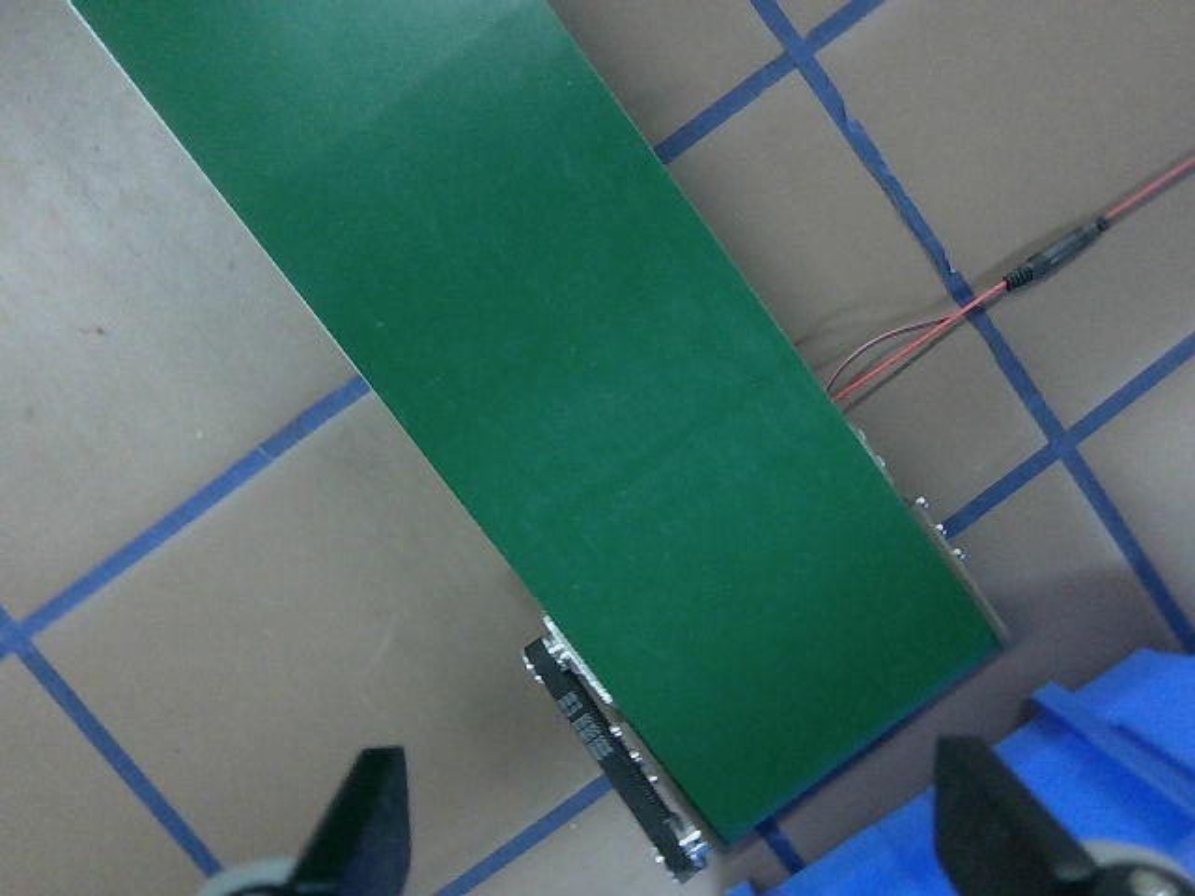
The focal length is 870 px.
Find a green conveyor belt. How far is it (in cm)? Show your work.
Position in the image: (430, 159)
Edges: (405, 425), (688, 205)
Size in pixels = √((688 - 405)² + (425 - 205)²) = 358 px
Real size ≈ 14.5 cm
Distance = focal length × real size / size in pixels = 870 × 14.5 / 358 = 35.2 cm
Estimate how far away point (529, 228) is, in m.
0.348
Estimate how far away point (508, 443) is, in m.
0.356
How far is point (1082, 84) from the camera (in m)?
0.423
